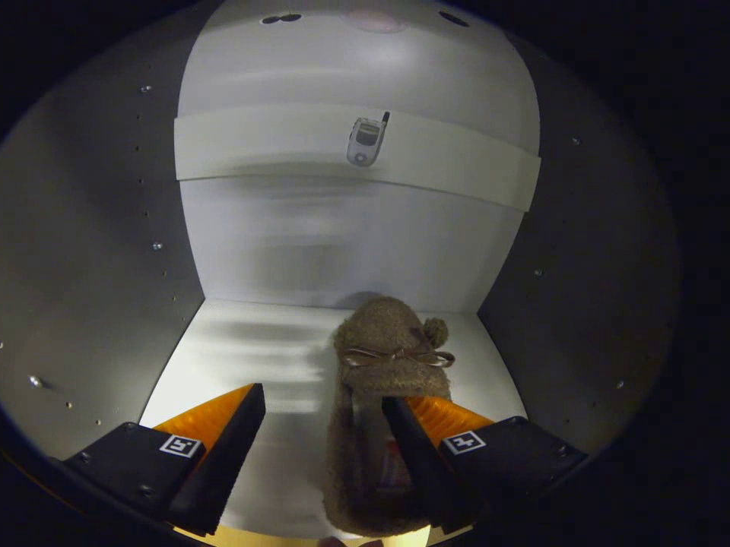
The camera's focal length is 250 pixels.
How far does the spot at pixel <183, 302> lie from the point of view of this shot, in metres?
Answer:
0.205 metres
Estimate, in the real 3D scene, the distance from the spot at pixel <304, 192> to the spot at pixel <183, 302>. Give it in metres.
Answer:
0.176 metres
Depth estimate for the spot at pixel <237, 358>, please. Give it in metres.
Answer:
0.197 metres
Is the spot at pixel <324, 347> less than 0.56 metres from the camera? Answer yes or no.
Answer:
yes
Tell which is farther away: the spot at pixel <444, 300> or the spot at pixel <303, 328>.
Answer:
the spot at pixel <444, 300>
